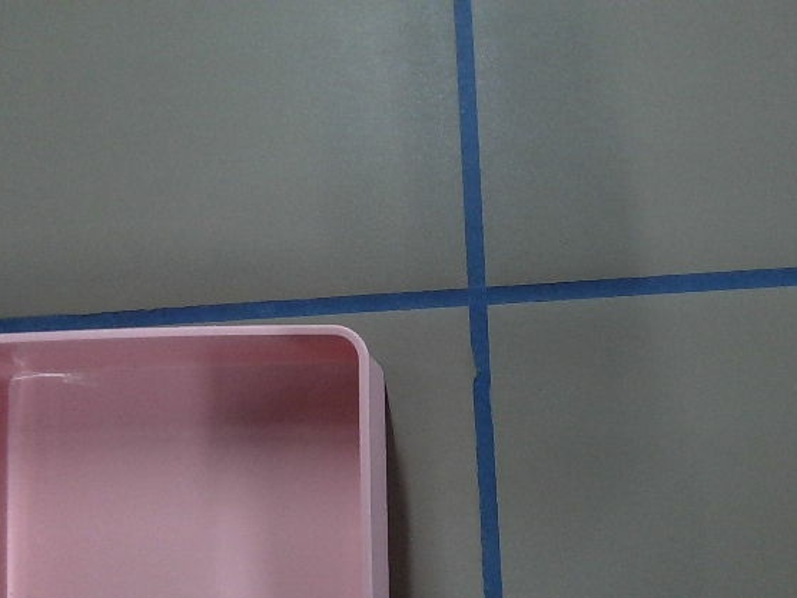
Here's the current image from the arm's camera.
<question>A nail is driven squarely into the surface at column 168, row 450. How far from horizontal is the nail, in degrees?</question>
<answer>90 degrees.</answer>
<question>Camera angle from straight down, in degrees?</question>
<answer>10 degrees.</answer>
